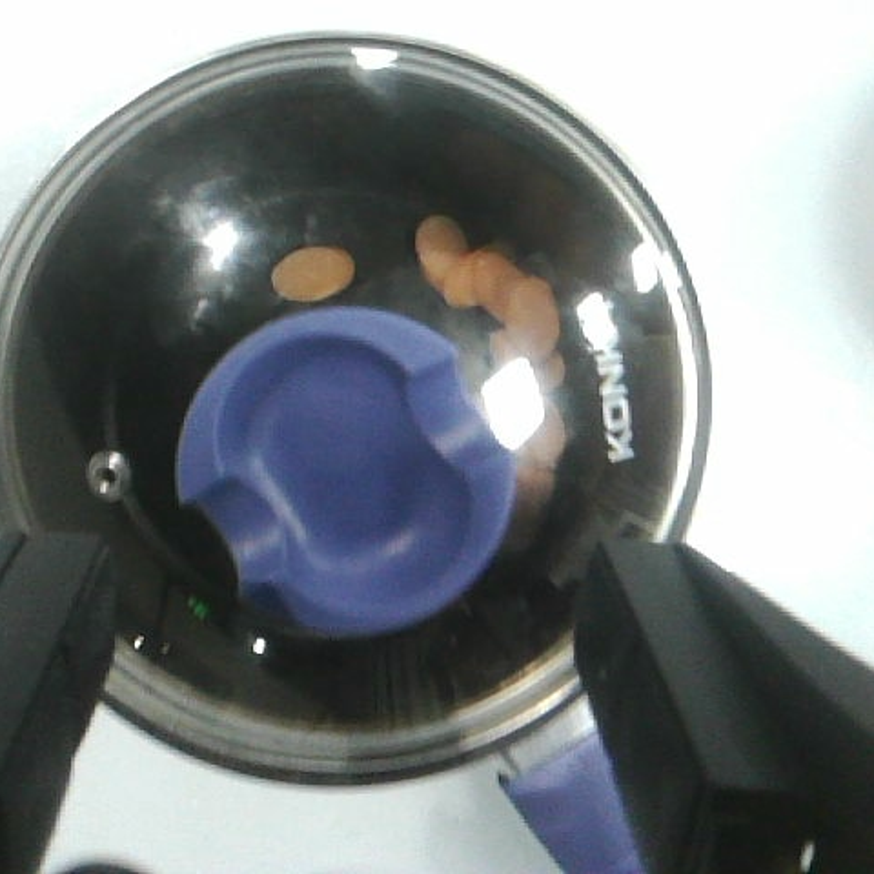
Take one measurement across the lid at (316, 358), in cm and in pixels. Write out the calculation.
Real size ≈ 17.4 cm
Edge pixels: (139, 99), (556, 708)
Apparent size = √((556 − 139)² + (708 − 99)²) = 738 px
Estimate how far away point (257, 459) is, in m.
0.159
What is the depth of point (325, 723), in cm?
21.9
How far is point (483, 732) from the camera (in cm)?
21.8
